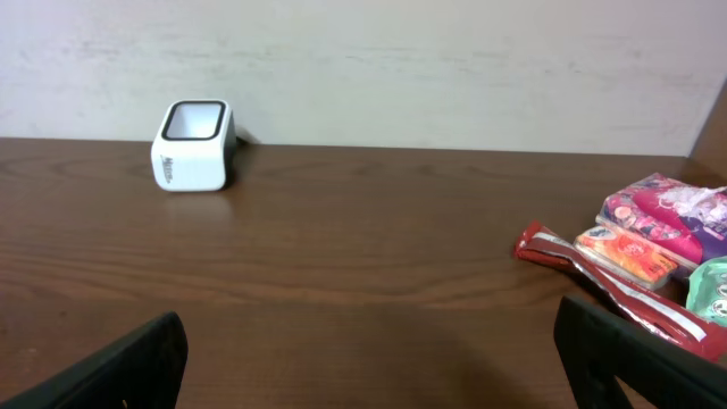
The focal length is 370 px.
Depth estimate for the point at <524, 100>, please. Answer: About 22.3 inches.
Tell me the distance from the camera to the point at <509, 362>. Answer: The point at <509, 362> sits about 10.8 inches away.
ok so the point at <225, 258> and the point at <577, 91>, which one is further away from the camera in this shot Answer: The more distant is the point at <577, 91>.
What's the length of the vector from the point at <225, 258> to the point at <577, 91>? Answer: Around 21.7 inches.
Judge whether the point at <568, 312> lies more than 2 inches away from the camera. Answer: Yes
